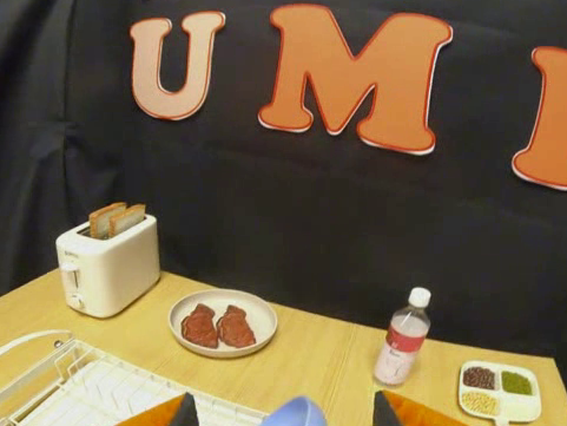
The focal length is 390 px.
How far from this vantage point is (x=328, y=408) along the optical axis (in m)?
0.466

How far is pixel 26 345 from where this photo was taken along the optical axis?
493 mm

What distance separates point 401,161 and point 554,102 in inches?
12.72

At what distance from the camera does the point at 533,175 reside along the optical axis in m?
0.577

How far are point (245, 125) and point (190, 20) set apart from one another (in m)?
0.329

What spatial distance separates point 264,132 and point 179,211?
0.297 m

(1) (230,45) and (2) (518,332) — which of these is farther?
(1) (230,45)

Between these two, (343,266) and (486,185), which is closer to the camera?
(486,185)

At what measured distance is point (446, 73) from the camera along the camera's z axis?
599 millimetres

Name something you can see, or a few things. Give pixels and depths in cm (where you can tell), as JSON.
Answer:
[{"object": "white wire dish rack", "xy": [39, 391]}, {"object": "light wooden desk", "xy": [320, 356], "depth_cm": 58.5}]

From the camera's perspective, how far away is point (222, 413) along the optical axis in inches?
16.85

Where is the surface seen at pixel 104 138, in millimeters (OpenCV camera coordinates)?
(-467, -230, 921)

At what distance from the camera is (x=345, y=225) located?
2.390ft

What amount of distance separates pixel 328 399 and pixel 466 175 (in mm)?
481

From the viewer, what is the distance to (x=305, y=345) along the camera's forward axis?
0.613m

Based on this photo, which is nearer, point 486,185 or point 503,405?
point 503,405

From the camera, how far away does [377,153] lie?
677 mm

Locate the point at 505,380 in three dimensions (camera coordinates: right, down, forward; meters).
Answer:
(0.363, 0.305, 0.496)
